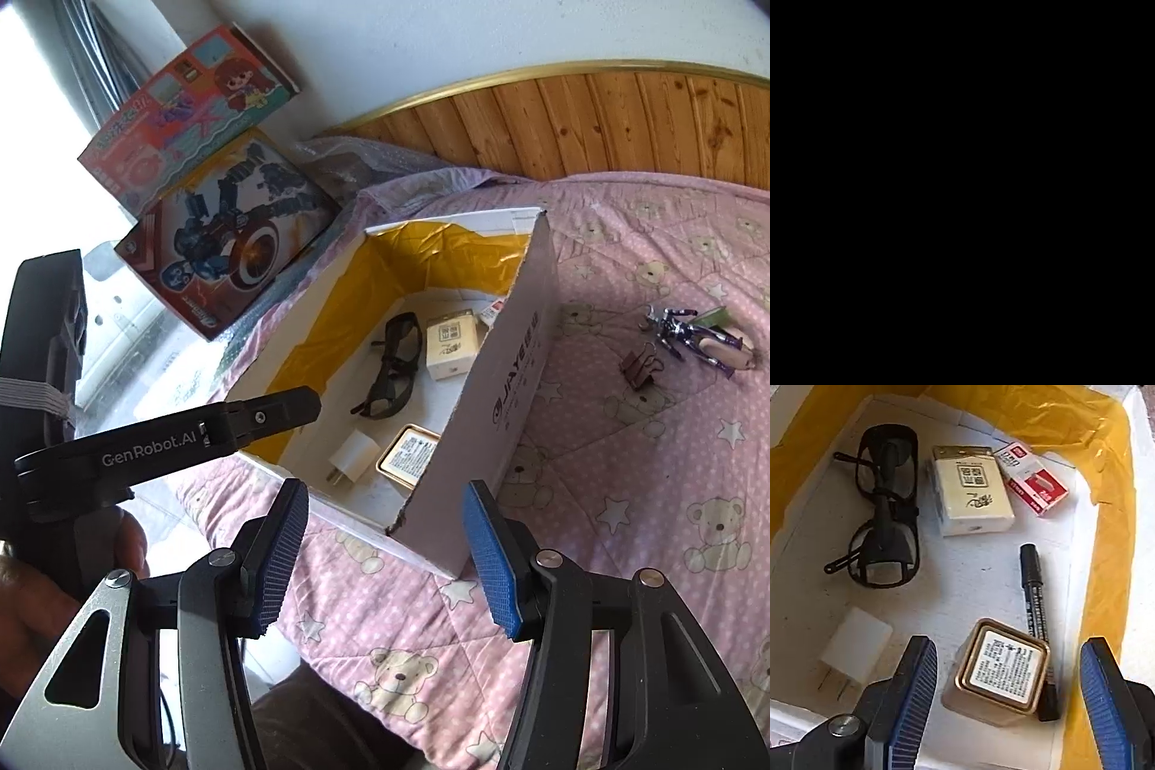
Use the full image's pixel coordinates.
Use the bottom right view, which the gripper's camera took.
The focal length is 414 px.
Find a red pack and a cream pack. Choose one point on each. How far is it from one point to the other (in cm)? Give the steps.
Red pack: pixel (1031, 485), depth ~ 35.2 cm
Cream pack: pixel (971, 488), depth ~ 31.4 cm
Difference across the image ~ 4.9 cm
Depth difference = 35.2 - 31.4 = 3.8 cm
Total distance = sqrt(difference across the image**2 + depth difference**2) = sqrt(4.9**2 + 3.8**2) = 6.2 cm
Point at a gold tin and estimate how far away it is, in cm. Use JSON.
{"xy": [1001, 670], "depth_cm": 22.0}
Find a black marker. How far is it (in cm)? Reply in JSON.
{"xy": [1038, 602], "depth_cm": 29.4}
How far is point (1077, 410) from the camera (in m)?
0.349
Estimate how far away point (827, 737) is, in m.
0.071
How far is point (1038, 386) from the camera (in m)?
0.338
